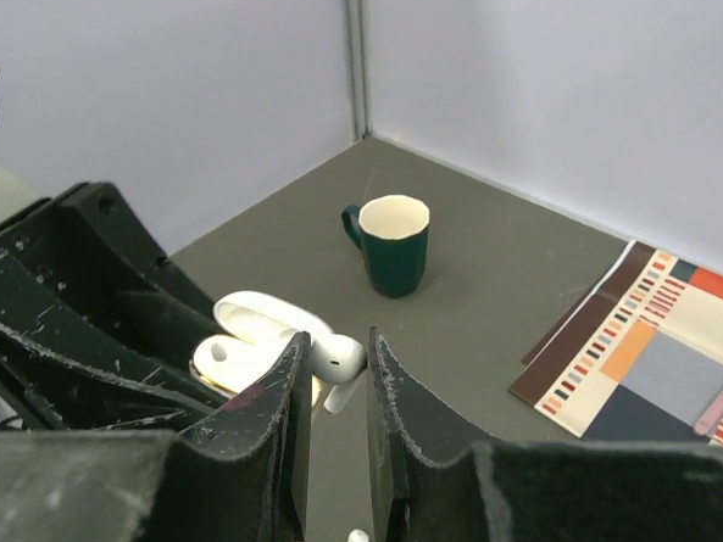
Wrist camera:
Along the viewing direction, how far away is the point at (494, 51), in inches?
27.6 in
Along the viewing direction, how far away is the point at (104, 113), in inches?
23.7 in
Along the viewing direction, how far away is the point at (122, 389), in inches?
6.7 in
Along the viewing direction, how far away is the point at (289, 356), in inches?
4.7 in
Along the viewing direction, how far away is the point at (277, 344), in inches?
7.4 in
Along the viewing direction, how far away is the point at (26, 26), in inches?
19.9 in
